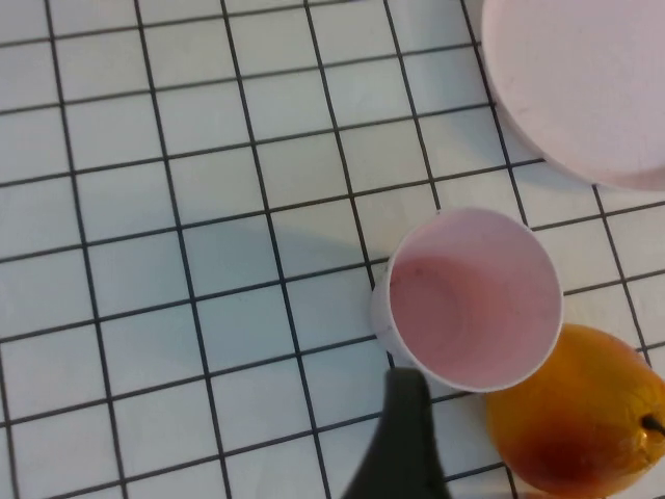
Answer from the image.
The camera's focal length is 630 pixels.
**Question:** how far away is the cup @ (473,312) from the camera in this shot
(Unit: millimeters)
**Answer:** Close to 357 millimeters.

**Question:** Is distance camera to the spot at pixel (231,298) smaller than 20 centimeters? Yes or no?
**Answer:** no

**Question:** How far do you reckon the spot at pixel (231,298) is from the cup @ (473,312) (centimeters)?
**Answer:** 13.8 centimeters or so.

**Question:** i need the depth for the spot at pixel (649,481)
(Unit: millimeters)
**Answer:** Around 355 millimeters.

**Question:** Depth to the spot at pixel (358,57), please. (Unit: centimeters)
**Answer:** 40.7 centimeters, roughly.

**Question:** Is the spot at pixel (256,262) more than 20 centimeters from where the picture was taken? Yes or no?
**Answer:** yes

